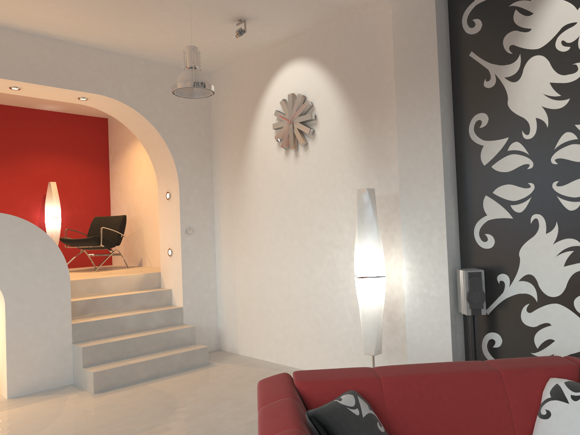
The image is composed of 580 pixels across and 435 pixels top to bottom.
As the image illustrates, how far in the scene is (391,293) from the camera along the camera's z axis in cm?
445

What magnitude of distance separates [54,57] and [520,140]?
14.6ft

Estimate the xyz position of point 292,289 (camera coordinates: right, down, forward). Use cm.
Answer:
(3, 77, 535)

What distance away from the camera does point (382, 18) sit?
449 centimetres

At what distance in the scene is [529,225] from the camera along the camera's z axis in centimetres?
359

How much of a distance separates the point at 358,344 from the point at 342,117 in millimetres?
2165

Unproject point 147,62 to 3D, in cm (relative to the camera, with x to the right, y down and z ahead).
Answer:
(-165, -180, 582)

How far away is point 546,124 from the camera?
11.5 ft

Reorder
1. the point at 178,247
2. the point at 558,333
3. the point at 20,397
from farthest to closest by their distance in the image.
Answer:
the point at 178,247 → the point at 20,397 → the point at 558,333

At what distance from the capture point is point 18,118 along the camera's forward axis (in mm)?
7598

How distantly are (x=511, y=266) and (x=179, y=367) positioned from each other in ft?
11.4

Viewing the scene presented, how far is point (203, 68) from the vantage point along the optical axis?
20.3 ft

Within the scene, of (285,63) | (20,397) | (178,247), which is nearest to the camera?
(20,397)

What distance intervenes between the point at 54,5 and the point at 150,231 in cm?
378

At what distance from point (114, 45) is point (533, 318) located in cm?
476

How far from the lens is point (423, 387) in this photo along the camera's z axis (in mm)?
2392

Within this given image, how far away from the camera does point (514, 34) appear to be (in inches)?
144

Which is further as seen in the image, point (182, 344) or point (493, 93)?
point (182, 344)

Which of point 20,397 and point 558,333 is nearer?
point 558,333

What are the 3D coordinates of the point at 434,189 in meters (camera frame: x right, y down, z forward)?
(1.12, -0.22, 3.91)

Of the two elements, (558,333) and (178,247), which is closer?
(558,333)

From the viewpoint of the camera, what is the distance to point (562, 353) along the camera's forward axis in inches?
136

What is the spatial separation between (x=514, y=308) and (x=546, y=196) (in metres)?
0.84
